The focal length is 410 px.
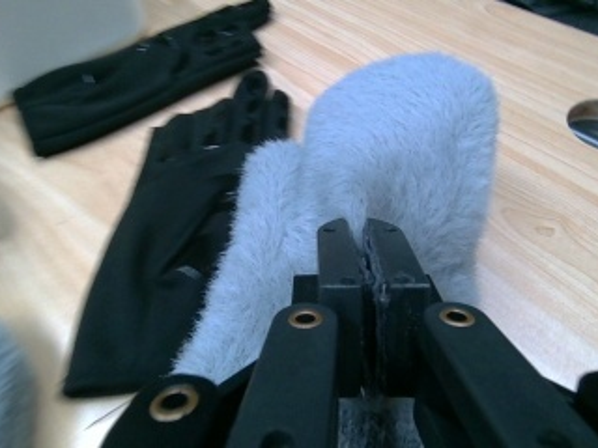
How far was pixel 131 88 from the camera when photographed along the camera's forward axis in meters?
0.306

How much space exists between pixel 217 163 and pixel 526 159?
0.186 m

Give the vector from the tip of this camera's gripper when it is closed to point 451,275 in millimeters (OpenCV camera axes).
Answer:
(40, 12, 34)

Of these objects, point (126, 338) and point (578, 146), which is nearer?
point (126, 338)

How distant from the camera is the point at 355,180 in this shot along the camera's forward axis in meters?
0.129

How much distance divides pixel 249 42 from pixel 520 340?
0.273 meters

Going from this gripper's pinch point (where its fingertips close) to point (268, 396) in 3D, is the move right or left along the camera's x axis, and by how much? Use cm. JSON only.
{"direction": "left", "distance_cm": 1.9}

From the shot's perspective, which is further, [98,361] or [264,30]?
[264,30]

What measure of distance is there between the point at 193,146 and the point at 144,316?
11.4 centimetres

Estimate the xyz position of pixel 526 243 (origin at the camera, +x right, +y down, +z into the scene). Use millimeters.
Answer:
(119, 10, 205)

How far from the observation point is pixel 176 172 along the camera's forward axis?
0.798 feet

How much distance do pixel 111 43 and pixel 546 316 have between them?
1.242 feet

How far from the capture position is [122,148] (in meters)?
0.288

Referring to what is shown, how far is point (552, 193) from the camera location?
221 mm

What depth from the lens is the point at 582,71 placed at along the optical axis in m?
0.278

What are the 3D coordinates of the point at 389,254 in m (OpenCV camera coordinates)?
(0.020, 0.007, 0.087)

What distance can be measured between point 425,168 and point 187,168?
15.3cm

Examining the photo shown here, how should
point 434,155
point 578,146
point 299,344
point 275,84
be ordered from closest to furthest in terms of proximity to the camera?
point 299,344 → point 434,155 → point 578,146 → point 275,84

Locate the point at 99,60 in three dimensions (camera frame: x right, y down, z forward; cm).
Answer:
(-15.8, -13.0, 33.1)

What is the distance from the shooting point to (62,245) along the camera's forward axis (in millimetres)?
244

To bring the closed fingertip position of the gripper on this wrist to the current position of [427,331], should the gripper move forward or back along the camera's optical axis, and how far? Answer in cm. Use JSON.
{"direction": "back", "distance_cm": 4.5}

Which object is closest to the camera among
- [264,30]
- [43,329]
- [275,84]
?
[43,329]

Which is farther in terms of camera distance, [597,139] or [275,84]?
[275,84]

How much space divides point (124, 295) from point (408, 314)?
16.3cm

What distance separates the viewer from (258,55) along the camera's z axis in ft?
1.026

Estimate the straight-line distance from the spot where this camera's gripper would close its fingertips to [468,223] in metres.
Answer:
0.056

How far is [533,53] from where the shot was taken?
296 mm
